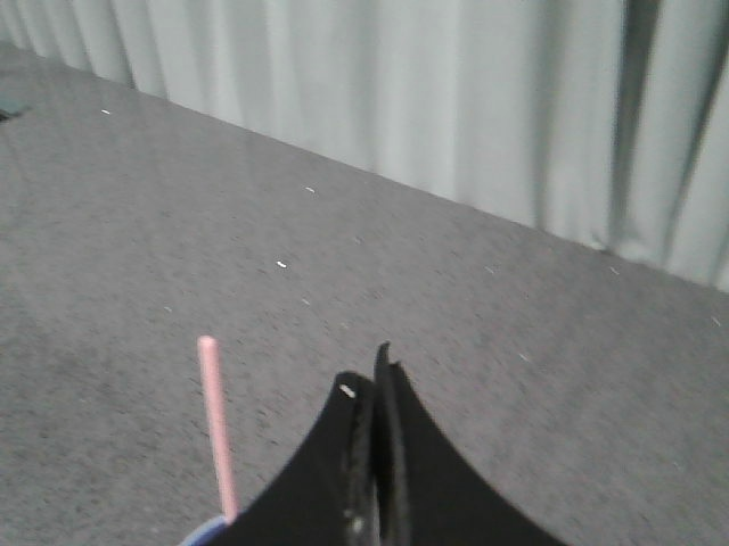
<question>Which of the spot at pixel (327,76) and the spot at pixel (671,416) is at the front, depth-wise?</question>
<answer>the spot at pixel (671,416)</answer>
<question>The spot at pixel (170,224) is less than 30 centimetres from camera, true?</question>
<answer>no</answer>
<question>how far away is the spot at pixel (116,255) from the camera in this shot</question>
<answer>67.9 centimetres</answer>
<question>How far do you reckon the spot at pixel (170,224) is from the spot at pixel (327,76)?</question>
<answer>28.4 centimetres</answer>
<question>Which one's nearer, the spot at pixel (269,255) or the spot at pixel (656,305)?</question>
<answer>the spot at pixel (656,305)</answer>
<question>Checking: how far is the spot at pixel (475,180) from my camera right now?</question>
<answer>70.1 centimetres</answer>
